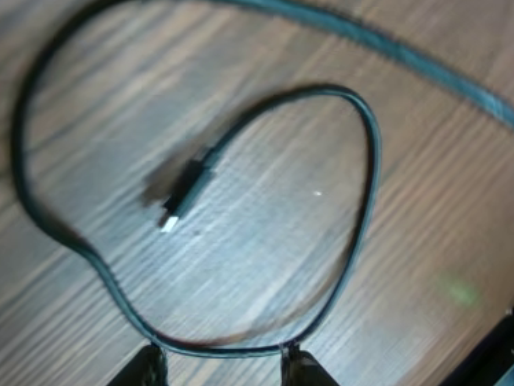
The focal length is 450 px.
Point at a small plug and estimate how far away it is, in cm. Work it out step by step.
Position in the image: (194, 177)
Opposite edges: (161, 228), (204, 162)
Size in pixels = √((204 - 161)² + (228 - 162)²) = 79 px
Actual size ≈ 3.2 cm
Distance from the camera = focal length · actual size / size in pixels = 450 · 3.2 / 79 = 18.2 cm
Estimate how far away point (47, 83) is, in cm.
14.2
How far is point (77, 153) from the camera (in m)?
0.15
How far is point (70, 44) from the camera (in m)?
0.14
